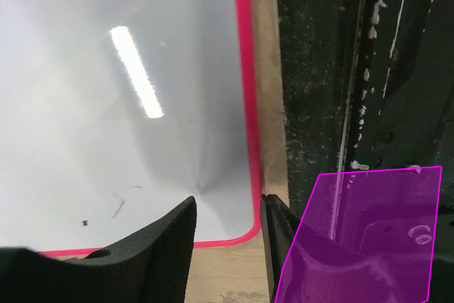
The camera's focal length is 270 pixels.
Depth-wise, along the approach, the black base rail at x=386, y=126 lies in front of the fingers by 16 mm.
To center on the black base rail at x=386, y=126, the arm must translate right.
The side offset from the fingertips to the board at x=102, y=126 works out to 60 mm to the left.
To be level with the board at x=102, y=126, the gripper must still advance 12 mm.
